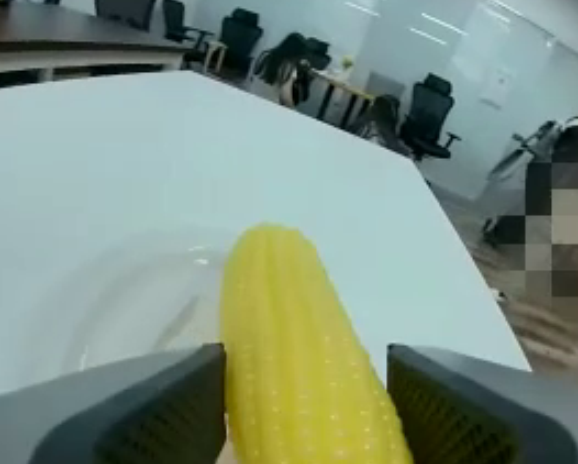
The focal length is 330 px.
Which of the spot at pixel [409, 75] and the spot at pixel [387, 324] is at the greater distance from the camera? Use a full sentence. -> Of the spot at pixel [409, 75] and the spot at pixel [387, 324], the one sitting further away is the spot at pixel [409, 75].
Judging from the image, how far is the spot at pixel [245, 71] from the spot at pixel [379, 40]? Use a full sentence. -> The real-world distance between the spot at pixel [245, 71] and the spot at pixel [379, 40] is approximately 1.58 meters.
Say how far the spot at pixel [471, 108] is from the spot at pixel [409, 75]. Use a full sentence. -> The spot at pixel [471, 108] and the spot at pixel [409, 75] sit about 0.82 meters from each other.
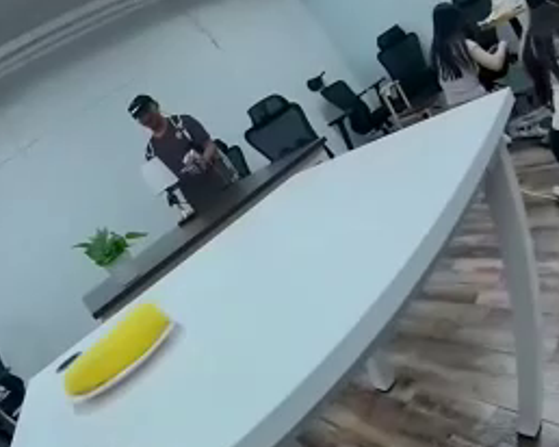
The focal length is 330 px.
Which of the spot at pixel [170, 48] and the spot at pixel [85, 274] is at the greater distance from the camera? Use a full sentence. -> Of the spot at pixel [170, 48] and the spot at pixel [85, 274], the one sitting further away is the spot at pixel [170, 48].
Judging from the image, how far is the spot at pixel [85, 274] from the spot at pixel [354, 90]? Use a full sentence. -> The real-world distance between the spot at pixel [85, 274] and the spot at pixel [354, 90] is approximately 4.00 meters.
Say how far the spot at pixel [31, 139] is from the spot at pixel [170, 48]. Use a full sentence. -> The spot at pixel [31, 139] and the spot at pixel [170, 48] sit about 1.80 meters from each other.
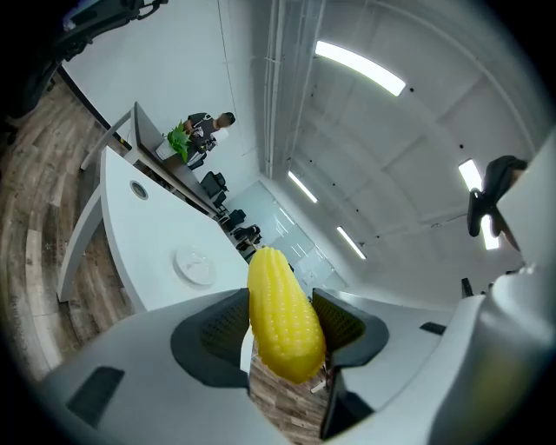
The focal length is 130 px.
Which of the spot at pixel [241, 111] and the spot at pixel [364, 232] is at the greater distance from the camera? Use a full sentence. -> Of the spot at pixel [241, 111] and the spot at pixel [364, 232], the one sitting further away is the spot at pixel [364, 232].
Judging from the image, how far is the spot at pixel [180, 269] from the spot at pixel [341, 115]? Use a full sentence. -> The real-world distance between the spot at pixel [180, 269] and the spot at pixel [341, 115] is approximately 3.52 meters.
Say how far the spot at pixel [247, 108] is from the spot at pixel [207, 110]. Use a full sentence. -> The spot at pixel [247, 108] and the spot at pixel [207, 110] sit about 0.96 meters from each other.
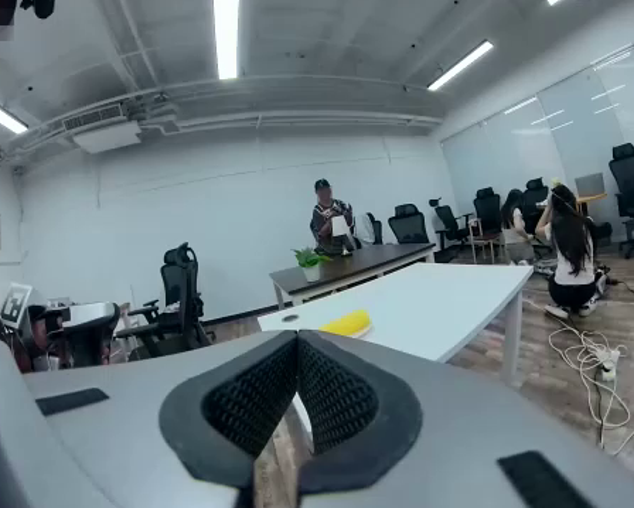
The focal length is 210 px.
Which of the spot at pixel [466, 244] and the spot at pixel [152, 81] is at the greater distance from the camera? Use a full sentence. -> Of the spot at pixel [466, 244] and the spot at pixel [152, 81], the one sitting further away is the spot at pixel [466, 244].
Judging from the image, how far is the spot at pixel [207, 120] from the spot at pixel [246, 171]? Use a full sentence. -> The real-world distance between the spot at pixel [207, 120] and the spot at pixel [246, 171] is approximately 0.95 meters.
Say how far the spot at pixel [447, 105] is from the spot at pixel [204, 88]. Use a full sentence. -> The spot at pixel [447, 105] and the spot at pixel [204, 88] sit about 4.51 meters from each other.
